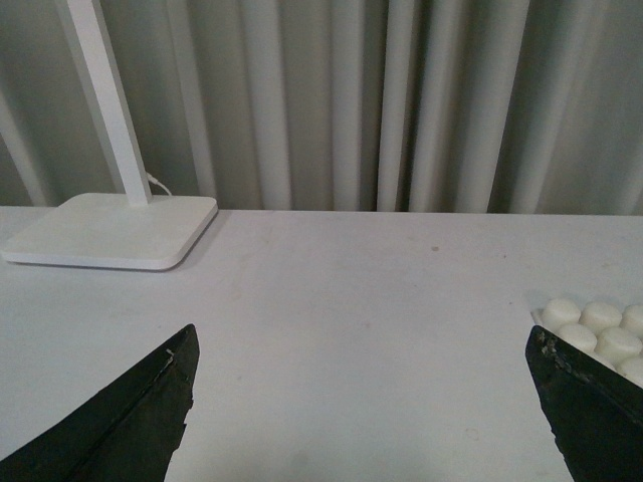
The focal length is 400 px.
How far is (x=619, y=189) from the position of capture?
54.0 centimetres

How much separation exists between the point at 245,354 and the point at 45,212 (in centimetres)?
42.3

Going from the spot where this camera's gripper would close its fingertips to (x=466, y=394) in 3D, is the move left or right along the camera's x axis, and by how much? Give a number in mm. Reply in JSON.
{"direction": "right", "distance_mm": 98}

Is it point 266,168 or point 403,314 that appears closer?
point 403,314

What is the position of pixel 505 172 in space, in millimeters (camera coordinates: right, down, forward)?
(250, -100, 542)

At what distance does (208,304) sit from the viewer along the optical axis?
377mm

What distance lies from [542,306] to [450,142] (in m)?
0.25

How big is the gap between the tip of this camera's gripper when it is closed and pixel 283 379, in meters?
0.22

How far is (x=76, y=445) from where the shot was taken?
62 millimetres

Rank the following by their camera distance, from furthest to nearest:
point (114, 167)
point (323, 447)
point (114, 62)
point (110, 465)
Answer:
point (114, 167) > point (114, 62) > point (323, 447) > point (110, 465)

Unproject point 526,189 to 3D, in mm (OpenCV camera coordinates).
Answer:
(271, -75, 525)

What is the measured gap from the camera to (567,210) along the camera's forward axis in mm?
575

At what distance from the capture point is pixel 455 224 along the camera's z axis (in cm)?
51.7

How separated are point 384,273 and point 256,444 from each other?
22.0 centimetres

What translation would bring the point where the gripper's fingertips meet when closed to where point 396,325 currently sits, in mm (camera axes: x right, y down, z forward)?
(58, 48, 252)

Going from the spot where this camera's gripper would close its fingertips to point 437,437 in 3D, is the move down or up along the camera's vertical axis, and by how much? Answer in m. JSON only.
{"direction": "down", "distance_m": 0.103}

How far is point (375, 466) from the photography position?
0.24 meters

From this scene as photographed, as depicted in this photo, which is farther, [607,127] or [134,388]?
[607,127]

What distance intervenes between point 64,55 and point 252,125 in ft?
0.83

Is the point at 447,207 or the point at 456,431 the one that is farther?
the point at 447,207

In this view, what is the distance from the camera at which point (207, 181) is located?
571 mm

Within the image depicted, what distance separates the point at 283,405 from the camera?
0.926ft

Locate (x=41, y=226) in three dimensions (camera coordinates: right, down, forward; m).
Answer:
(-0.337, -0.023, 0.477)

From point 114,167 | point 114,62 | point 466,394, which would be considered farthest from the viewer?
point 114,167

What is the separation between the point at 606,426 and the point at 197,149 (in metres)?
0.55

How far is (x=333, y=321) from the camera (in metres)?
0.36

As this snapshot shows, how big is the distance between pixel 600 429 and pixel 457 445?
0.669 feet
